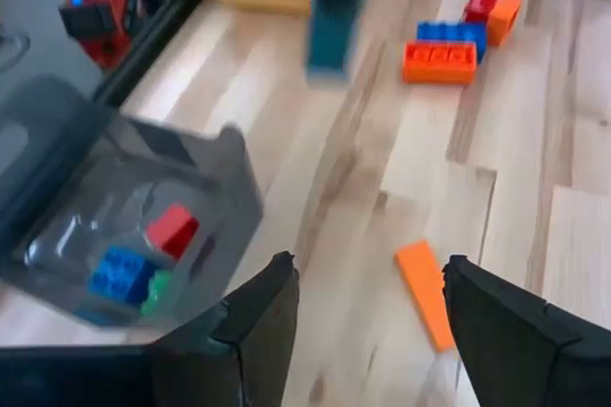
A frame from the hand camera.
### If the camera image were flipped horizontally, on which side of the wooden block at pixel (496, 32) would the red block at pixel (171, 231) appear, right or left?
right

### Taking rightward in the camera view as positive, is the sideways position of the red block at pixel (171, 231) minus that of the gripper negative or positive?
negative

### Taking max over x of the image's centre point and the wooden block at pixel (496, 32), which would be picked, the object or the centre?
the object

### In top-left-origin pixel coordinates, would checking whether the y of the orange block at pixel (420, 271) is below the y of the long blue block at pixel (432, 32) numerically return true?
no

